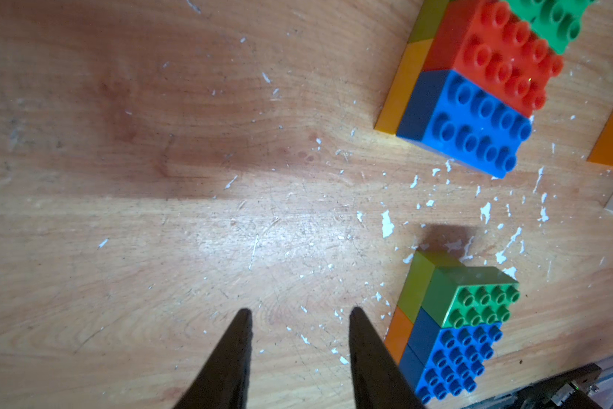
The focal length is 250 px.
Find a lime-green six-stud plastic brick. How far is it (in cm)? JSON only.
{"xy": [469, 297], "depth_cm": 16.2}
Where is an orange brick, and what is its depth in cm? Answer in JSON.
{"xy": [400, 325], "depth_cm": 19.8}
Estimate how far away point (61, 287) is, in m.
0.121
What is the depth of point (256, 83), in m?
0.121
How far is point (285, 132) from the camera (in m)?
0.133
